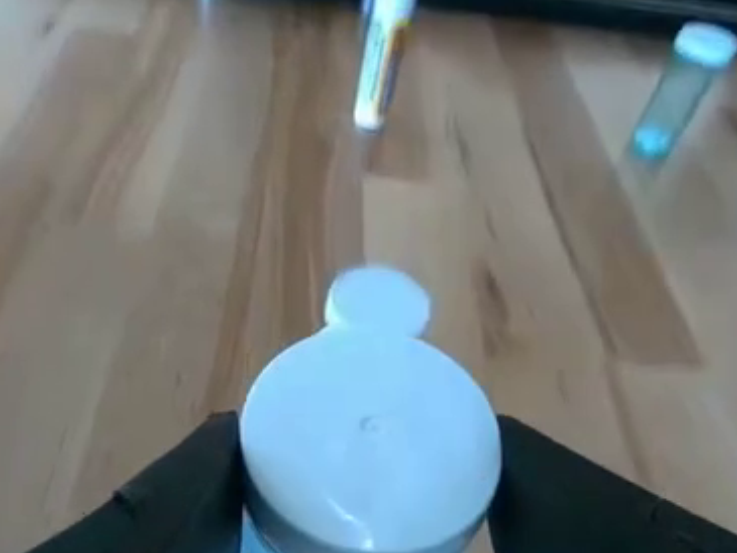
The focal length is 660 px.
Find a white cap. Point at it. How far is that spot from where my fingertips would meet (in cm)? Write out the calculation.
Where the fingertips would meet: at (376, 448), depth ≈ 11.0 cm
White cap: at (707, 45), depth ≈ 30.6 cm
Forward = object depth - fingertip depth = 30.6 - 11.0 = 19.6 cm
Right of the fingertips ≈ 17.5 cm
Down from the fingertips ≈ -15.6 cm
Straight-line distance = sqrt(forward^2 + right^2 + down^2) = sqrt(19.6^2 + 17.5^2 + (-15.6)^2) = 30.6 cm
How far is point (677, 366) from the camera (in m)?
0.248
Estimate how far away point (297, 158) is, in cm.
31.2
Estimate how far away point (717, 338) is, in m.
0.260
